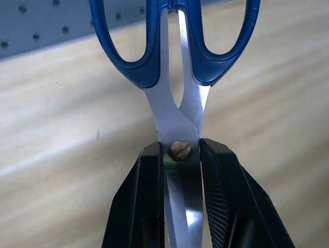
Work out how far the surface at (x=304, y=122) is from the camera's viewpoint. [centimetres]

~18.9 cm

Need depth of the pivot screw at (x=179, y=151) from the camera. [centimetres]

~9.6 cm

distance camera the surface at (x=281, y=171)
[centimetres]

~16.5 cm

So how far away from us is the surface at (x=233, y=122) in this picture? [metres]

~0.181 m

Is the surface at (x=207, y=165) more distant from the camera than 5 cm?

Yep

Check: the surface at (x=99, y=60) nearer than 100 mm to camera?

Nope

